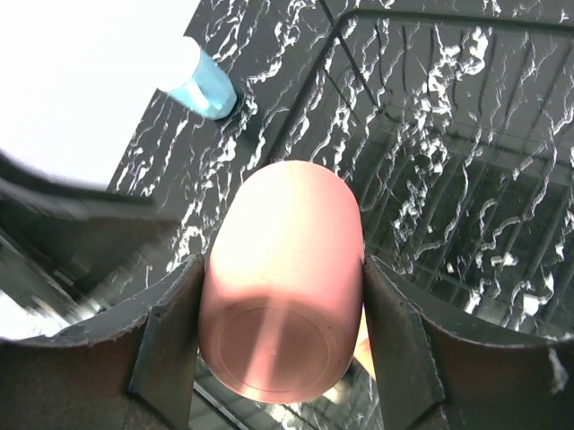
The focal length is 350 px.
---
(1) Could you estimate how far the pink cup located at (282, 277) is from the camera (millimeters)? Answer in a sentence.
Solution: Its depth is about 112 mm.
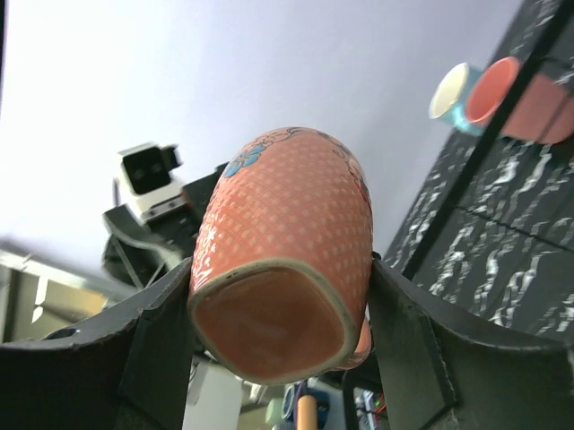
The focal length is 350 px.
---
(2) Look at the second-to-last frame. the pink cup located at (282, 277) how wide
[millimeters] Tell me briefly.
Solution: Looks like 57 mm.
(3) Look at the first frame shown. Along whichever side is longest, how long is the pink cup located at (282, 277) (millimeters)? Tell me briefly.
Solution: Maybe 107 mm.
